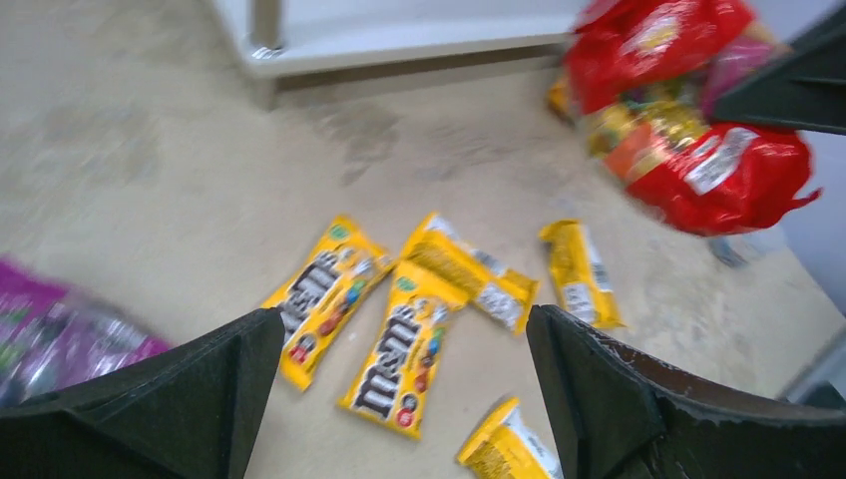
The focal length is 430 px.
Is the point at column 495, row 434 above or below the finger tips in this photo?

below

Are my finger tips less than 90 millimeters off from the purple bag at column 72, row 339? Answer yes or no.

no

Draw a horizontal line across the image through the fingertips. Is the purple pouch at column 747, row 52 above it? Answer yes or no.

yes

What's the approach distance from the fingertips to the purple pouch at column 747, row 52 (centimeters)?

roughly 14.5 centimeters

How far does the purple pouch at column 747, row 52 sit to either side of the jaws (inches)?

right: 7.0 inches

